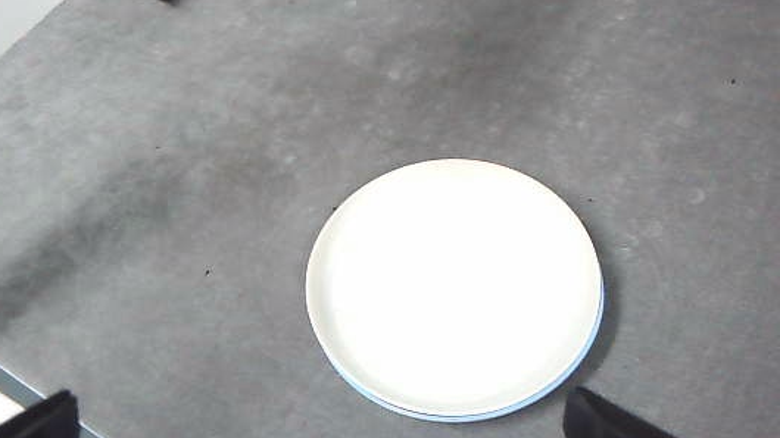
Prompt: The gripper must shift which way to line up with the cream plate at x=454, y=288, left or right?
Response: right

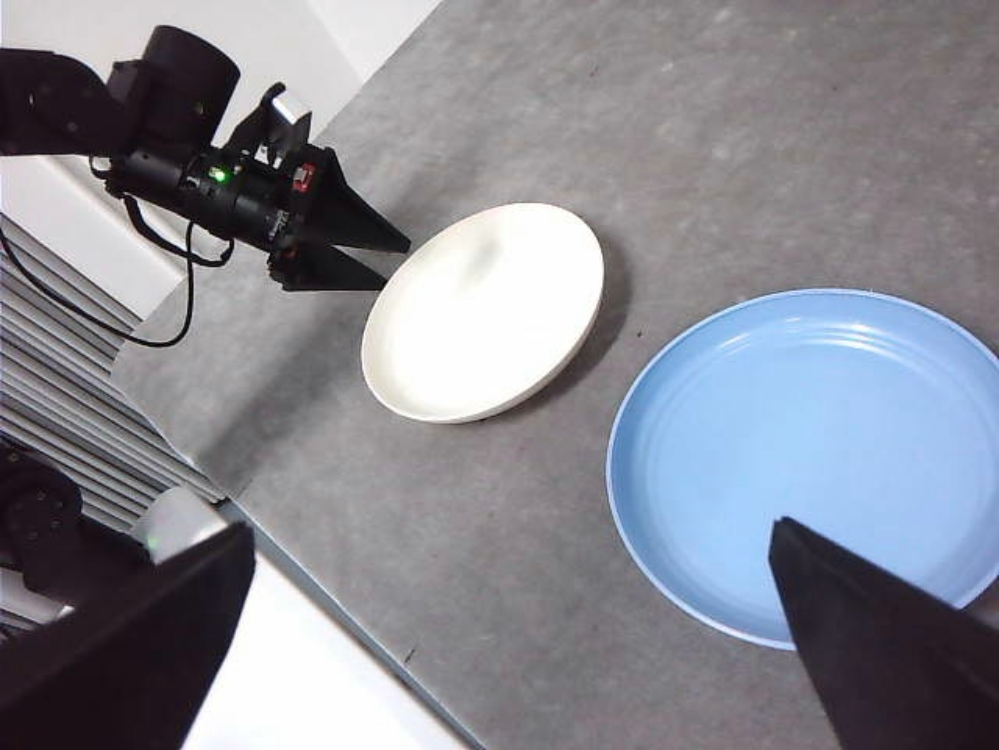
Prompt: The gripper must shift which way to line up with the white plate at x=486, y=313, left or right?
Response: left

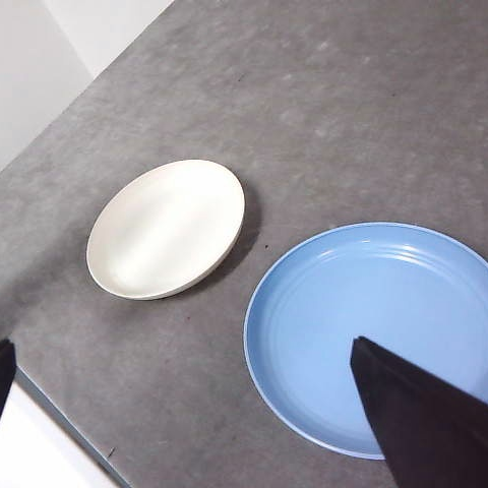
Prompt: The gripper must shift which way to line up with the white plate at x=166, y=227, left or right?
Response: left

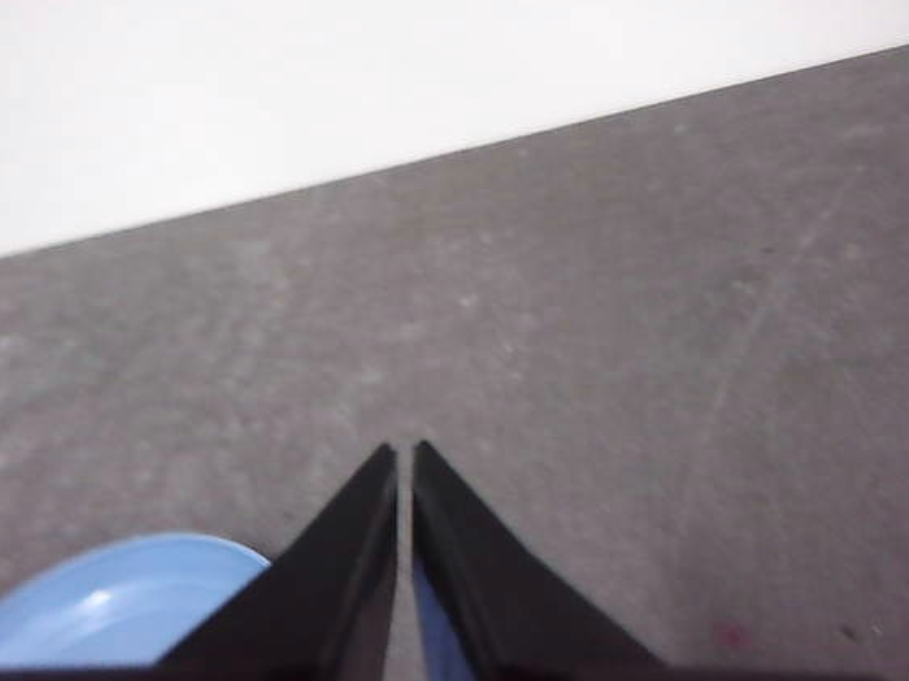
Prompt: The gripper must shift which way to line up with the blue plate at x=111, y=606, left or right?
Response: left

